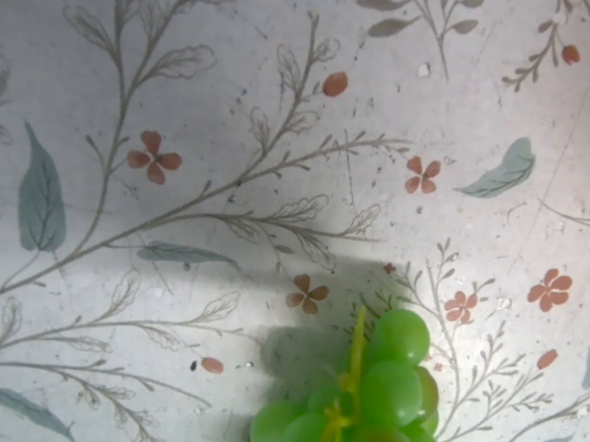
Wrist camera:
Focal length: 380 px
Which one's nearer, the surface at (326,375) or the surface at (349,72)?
the surface at (349,72)
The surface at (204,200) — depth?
0.127 metres
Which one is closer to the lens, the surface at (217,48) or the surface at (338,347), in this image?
the surface at (217,48)
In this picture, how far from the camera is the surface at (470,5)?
0.112 metres
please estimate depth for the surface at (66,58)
0.118 metres
